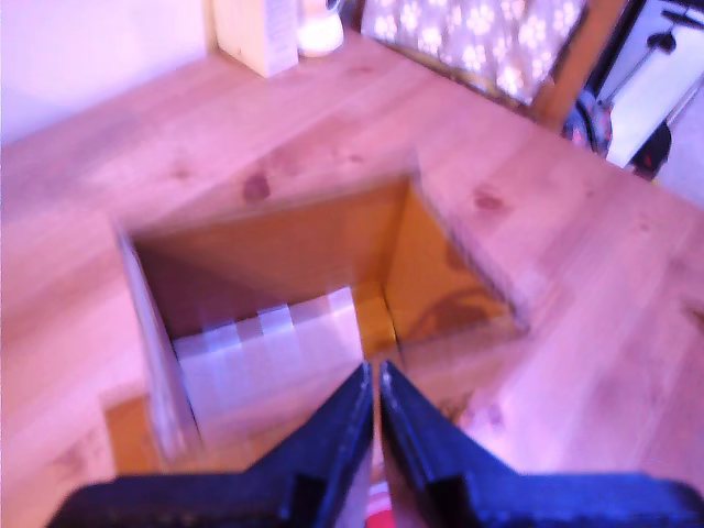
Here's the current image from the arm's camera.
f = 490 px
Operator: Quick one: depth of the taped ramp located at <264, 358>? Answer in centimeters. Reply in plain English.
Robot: 31.4 cm.
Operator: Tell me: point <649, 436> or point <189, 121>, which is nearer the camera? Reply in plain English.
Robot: point <649, 436>
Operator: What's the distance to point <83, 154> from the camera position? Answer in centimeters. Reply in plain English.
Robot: 48.7 cm.
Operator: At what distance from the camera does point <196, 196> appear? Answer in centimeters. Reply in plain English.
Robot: Looks like 46.6 cm.
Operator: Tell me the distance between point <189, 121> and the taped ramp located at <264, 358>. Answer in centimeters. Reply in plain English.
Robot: It's about 32.6 cm.
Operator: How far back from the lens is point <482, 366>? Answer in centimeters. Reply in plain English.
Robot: 21.2 cm.
